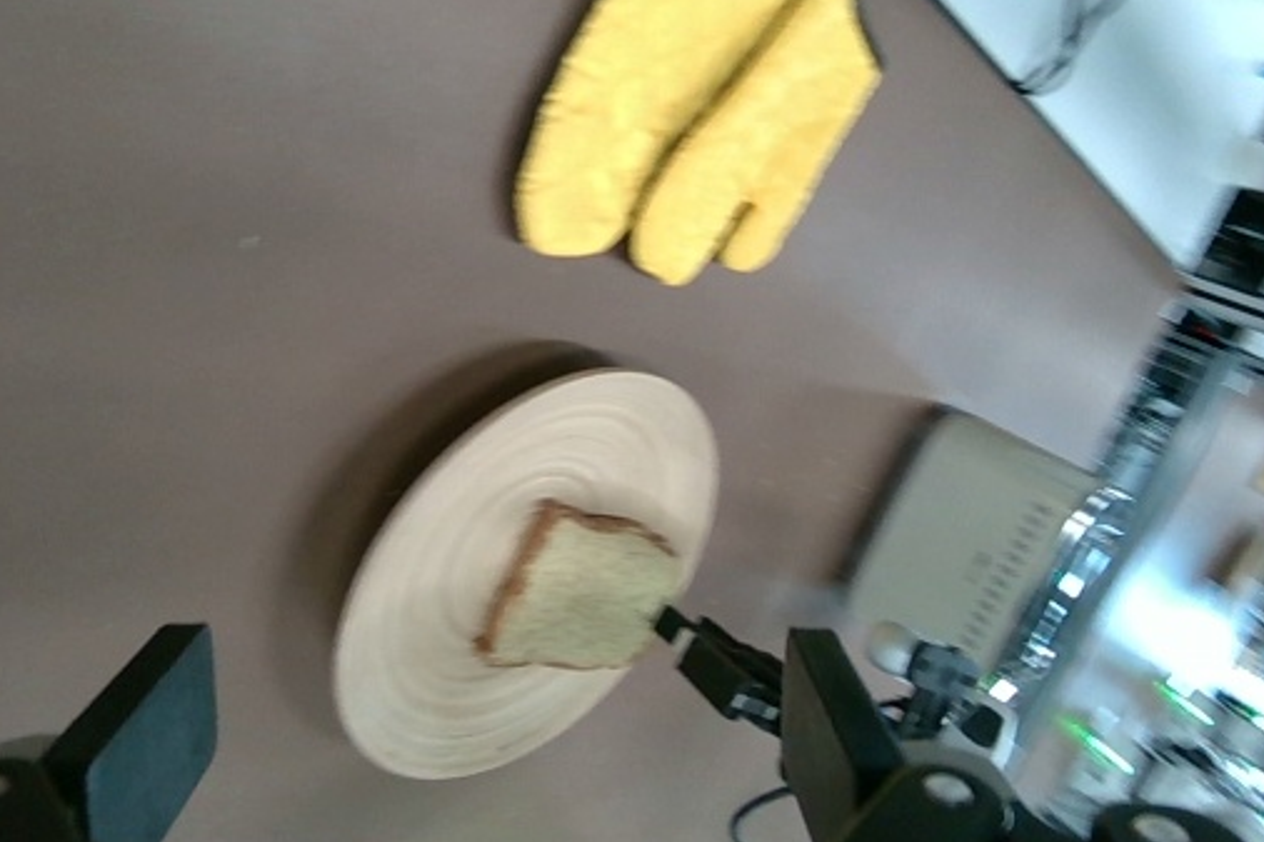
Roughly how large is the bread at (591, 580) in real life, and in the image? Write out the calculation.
Actual size ≈ 11.5 cm
Edges: (550, 665), (622, 517)
Size in pixels = √((622 − 550)² + (665 − 517)²) = 165 px
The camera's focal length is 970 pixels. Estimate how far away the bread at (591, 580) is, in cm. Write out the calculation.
Depth = focal length × actual size ÷ size in pixels = 970 × 11.5 ÷ 165 = 67.6 cm
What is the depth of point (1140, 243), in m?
1.234
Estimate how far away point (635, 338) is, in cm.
65.5
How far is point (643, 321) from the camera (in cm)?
65.1
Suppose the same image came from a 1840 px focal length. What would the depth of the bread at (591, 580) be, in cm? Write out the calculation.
Depth = focal length × actual size ÷ size in pixels = 1840 × 11.5 ÷ 165 = 128.2 cm
